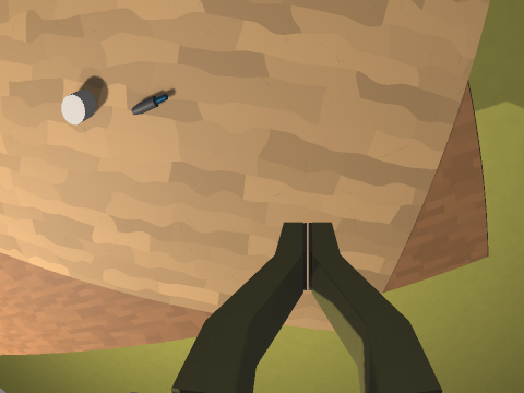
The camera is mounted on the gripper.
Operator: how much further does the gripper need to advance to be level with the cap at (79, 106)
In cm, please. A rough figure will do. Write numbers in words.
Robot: ten centimetres
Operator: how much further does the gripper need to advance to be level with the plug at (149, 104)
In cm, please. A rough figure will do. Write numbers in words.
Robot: twelve centimetres
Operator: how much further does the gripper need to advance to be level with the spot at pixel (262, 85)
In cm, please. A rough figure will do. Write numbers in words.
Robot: thirteen centimetres
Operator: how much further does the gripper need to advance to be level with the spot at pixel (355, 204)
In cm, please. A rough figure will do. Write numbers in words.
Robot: thirteen centimetres
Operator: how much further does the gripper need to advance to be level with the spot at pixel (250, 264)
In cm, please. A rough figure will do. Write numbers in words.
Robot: thirteen centimetres
